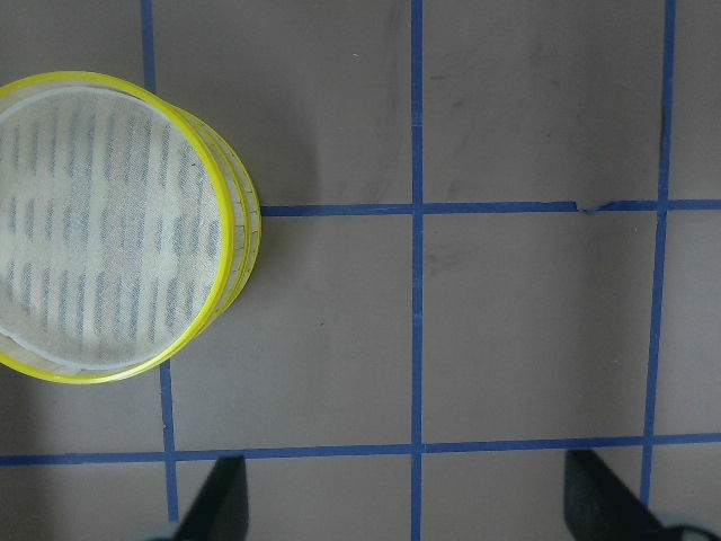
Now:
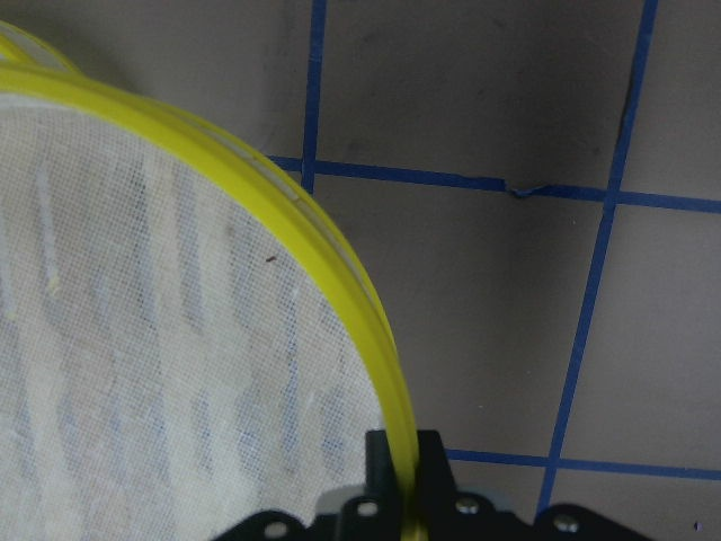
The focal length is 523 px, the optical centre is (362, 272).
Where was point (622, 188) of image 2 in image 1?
[669, 197]
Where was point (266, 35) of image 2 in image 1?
[377, 111]
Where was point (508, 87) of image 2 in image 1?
[569, 129]
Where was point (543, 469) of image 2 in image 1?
[641, 447]
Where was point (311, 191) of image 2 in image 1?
[421, 228]
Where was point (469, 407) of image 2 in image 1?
[570, 399]
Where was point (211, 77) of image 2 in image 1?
[335, 147]
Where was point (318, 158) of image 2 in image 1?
[424, 201]
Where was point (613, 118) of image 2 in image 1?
[653, 144]
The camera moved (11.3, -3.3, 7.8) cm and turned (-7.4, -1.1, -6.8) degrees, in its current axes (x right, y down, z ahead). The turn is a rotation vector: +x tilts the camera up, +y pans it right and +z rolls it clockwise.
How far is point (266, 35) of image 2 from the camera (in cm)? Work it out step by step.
Match in image 1: (377, 111)
Lens distortion: small
Without the rotation = (377, 111) rotated by (7.4, 1.1, 6.8) degrees = (412, 37)
Shift in x = 412 - 266 = 146 px
Pixels from centre = 412 - 362 = 50 px
Depth = (focal length · move right - pixels from centre · move ahead) / shift = (523 · 11.3 - 50 · 7.8) / 146 = (5909.9 - 390) / 146 = 5519.9 / 146 = 37.8 cm
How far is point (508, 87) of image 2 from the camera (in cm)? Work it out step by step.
Match in image 1: (569, 129)
Lens distortion: small
Without the rotation = (569, 129) rotated by (7.4, 1.1, 6.8) degrees = (610, 80)
Shift in x = 610 - 508 = 102 px
Pixels from centre = 610 - 362 = 248 px
Depth = (focal length · move right - pixels from centre · move ahead) / shift = (523 · 11.3 - 248 · 7.8) / 102 = (5909.9 - 1934.4) / 102 = 3975.5 / 102 = 39.0 cm
